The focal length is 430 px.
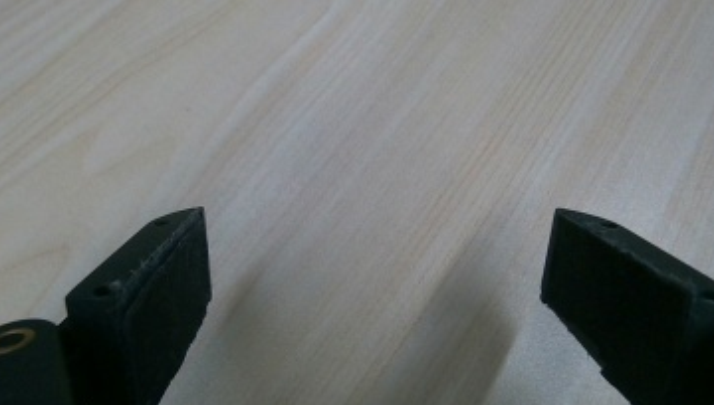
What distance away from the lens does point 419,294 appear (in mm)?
115

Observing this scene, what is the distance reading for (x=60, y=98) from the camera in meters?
0.131

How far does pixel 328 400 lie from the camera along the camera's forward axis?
104 mm

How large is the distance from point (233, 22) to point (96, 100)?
5.1 centimetres

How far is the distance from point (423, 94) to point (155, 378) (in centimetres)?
10.9

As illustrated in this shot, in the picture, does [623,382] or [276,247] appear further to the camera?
[276,247]

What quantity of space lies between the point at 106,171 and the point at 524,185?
12.3cm

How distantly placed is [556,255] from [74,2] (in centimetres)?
17.1

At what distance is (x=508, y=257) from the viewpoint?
120 millimetres

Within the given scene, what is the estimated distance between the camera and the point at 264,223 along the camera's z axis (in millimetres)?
120

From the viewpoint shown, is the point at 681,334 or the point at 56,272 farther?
the point at 56,272

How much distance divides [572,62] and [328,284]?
0.361ft

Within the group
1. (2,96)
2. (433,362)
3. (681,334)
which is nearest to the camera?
(681,334)

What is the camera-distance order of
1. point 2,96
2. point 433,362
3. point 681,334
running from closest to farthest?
point 681,334, point 433,362, point 2,96

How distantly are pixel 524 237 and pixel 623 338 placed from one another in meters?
0.048

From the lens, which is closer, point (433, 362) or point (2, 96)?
point (433, 362)

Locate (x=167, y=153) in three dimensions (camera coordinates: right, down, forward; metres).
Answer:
(-0.057, -0.015, 0.126)

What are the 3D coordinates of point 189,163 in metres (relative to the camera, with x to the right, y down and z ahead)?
(-0.050, -0.011, 0.125)

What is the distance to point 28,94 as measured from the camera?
0.131 metres

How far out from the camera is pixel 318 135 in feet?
0.429

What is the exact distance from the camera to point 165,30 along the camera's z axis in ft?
0.467

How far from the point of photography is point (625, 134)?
137 mm

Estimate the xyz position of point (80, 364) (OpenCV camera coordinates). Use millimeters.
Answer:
(-41, 24, 62)
